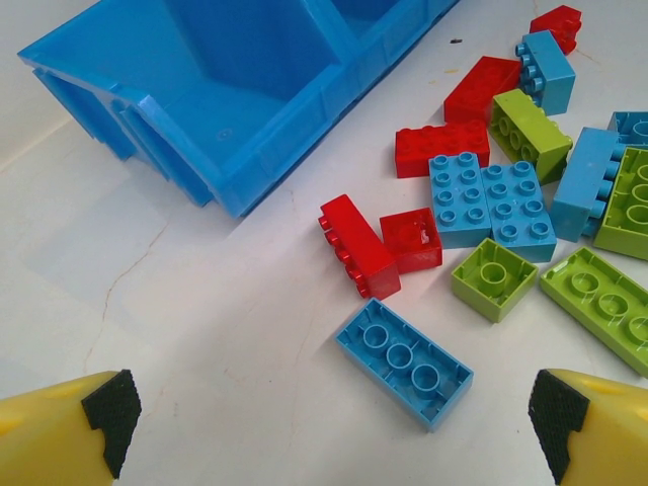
Q: Find the depth of the upturned light blue brick near (405, 361). Use cm.
A: 20 cm
Q: How far away from the viewer does the point at (497, 381) sit? Use cm.
A: 20 cm
Q: Which of the point at (222, 319) and the point at (517, 227) is the camera farther from?
A: the point at (222, 319)
